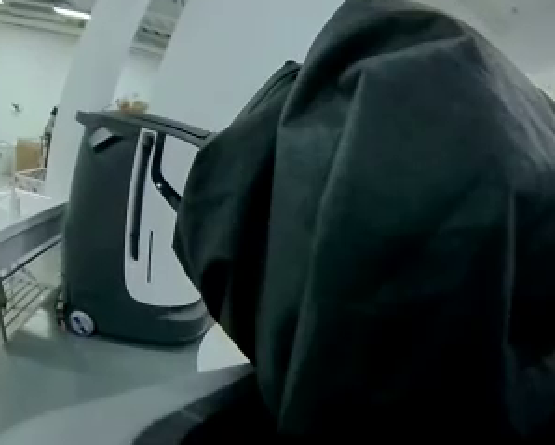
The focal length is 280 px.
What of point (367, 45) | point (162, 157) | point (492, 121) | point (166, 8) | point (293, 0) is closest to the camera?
point (492, 121)

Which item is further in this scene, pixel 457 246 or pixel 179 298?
pixel 179 298

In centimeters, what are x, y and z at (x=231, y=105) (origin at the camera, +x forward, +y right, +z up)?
(254.1, -44.7, 104.2)

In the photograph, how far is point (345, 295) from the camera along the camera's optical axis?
0.250ft

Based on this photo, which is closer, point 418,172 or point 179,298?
point 418,172

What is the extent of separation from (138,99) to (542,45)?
7.570 metres

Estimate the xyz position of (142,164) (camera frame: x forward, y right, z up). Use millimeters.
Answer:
(1256, -595, 243)

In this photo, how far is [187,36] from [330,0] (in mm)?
1379

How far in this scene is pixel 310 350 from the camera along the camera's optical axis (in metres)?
0.080

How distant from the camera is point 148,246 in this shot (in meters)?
1.327

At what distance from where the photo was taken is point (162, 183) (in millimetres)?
1286

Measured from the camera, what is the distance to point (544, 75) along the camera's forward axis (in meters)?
4.349

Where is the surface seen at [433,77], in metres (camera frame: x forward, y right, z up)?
(0.069, 0.043, 0.045)

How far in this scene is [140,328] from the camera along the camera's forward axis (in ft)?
4.574

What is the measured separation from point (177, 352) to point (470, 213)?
1608 mm

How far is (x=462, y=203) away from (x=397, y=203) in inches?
0.73

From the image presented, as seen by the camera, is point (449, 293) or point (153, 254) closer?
point (449, 293)

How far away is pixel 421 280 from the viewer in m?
0.069

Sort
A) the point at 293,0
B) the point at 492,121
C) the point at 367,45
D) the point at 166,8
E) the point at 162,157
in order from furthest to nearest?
the point at 166,8 → the point at 293,0 → the point at 162,157 → the point at 367,45 → the point at 492,121

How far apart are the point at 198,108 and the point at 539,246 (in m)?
2.786

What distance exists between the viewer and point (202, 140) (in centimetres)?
130.0

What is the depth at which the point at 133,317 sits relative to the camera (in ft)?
4.523

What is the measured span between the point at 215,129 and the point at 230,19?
1.016m
